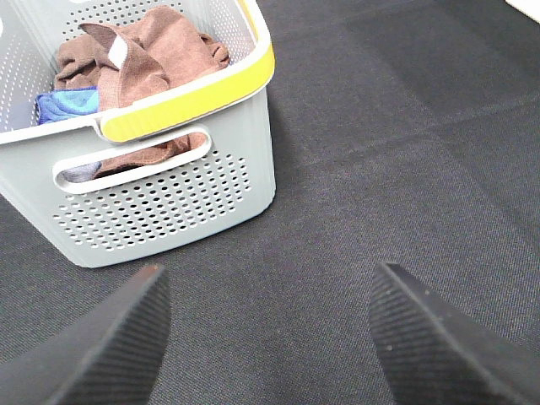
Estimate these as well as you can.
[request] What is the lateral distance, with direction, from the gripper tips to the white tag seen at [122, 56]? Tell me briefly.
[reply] 6.4in left or so.
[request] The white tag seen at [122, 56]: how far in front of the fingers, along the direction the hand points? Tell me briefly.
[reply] The white tag seen at [122, 56]: 15.9in.
